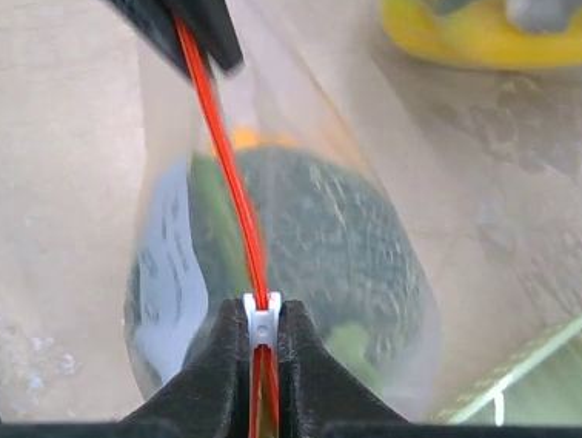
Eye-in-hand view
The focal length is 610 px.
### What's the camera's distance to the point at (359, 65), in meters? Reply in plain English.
In camera coordinates, the point at (359, 65) has a depth of 0.464 m.

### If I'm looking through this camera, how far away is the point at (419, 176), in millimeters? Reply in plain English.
Along the camera's viewing axis, the point at (419, 176) is 443 mm out.

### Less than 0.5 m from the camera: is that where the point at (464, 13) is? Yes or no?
Yes

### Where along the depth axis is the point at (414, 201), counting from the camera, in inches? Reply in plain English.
The camera is separated from the point at (414, 201) by 17.2 in.

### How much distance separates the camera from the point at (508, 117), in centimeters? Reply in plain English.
Along the camera's viewing axis, the point at (508, 117) is 46.1 cm out.

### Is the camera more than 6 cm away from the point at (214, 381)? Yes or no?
Yes

